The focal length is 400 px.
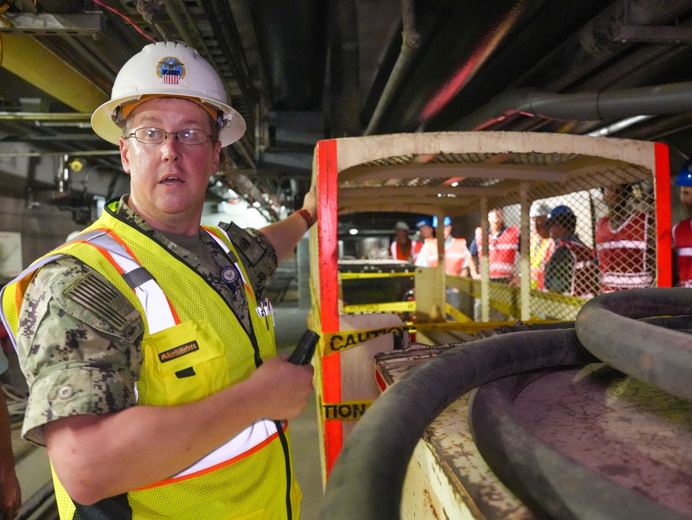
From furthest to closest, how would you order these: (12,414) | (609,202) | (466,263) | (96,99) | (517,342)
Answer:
(466,263) > (12,414) > (96,99) > (609,202) > (517,342)

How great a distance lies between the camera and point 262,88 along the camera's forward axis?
464 cm

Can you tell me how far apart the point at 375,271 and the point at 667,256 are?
4.04m

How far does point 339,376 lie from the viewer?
7.00 ft

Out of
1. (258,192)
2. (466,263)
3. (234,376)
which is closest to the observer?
(234,376)

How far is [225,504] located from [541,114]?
390 cm

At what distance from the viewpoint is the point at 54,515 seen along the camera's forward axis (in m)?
3.06

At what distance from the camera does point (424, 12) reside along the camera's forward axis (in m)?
3.08

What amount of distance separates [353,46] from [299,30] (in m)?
0.68

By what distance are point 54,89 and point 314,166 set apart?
110 inches

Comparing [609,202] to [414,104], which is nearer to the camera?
[609,202]

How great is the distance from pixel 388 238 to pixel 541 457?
16625 mm

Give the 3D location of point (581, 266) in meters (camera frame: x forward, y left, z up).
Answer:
(3.85, -2.32, -0.06)

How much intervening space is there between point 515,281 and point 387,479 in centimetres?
561

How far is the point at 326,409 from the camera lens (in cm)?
212

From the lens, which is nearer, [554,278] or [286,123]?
[554,278]

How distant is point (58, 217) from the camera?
8.40 m

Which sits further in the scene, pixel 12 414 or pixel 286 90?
pixel 12 414

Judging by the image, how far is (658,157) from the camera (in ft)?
6.63

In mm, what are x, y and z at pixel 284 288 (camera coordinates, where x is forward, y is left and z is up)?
(17156, 2602, -1233)

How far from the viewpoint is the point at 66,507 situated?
1231 mm

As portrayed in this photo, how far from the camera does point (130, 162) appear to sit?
59.1 inches

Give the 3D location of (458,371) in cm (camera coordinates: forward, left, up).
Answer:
(93, -27, -26)
